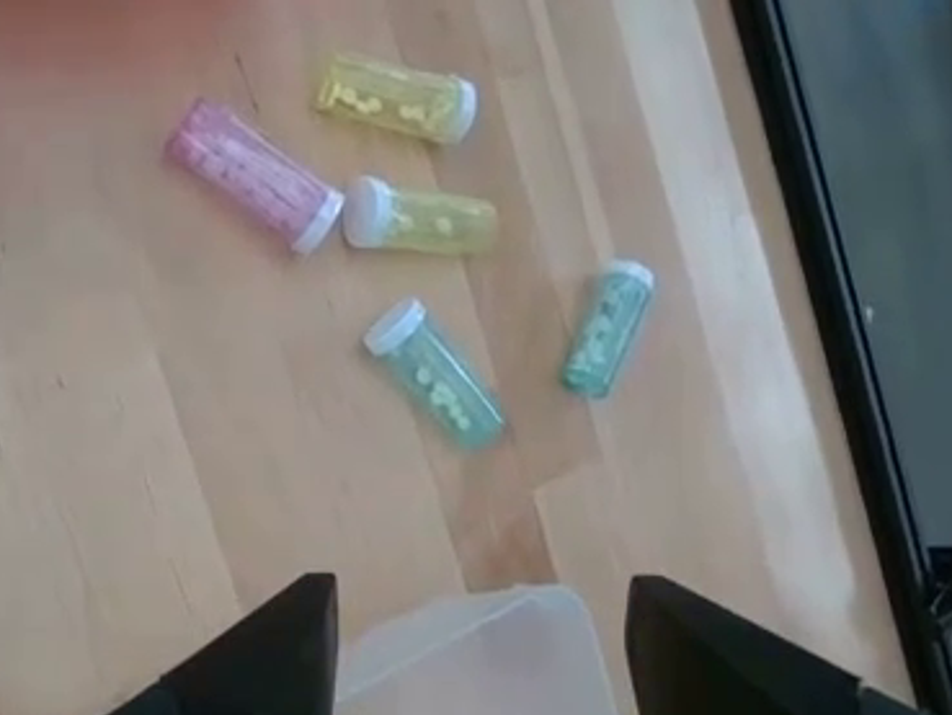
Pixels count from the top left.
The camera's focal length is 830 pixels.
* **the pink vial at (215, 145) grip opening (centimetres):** 2
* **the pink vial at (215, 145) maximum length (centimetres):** 6
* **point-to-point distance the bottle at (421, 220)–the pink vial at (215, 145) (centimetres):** 8
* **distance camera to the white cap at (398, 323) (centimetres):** 32
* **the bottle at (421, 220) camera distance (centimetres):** 33
